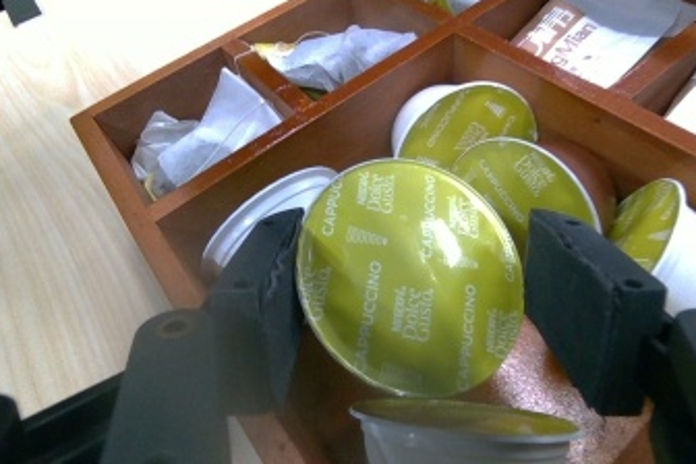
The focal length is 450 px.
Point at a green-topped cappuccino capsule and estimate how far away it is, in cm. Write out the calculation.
Position in the image: (411, 274)
Edge pixels: (410, 162), (410, 394)
Span in pixels = 394 - 162 = 232 px
Actual span ≈ 4.3 cm
Depth = focal length · actual span / span in pixels = 450 · 4.3 / 232 = 8.3 cm
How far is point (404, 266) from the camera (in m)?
0.082
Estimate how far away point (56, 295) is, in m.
0.182
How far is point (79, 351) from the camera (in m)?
0.166
